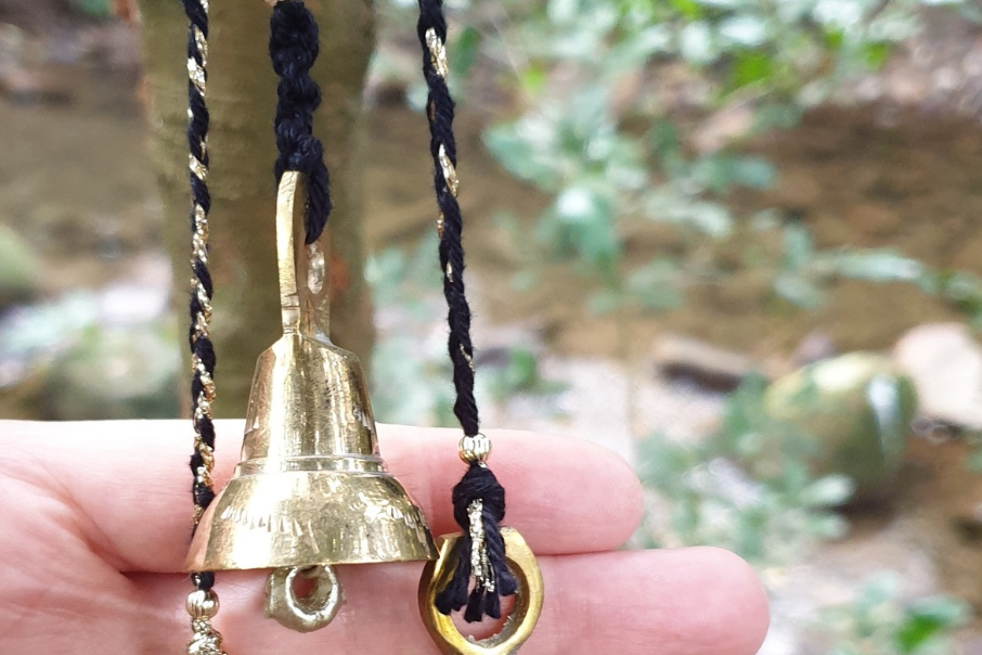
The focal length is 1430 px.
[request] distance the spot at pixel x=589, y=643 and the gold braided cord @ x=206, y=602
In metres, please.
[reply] 0.060 metres
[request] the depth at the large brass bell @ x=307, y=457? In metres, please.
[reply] 0.188 metres
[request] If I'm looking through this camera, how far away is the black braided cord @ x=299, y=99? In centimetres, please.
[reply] 18.4 centimetres
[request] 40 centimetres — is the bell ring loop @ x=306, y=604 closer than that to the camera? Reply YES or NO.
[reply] YES
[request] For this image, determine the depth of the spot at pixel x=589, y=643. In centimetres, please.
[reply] 21.9 centimetres
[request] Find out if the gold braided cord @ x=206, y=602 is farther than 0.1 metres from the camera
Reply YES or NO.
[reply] YES
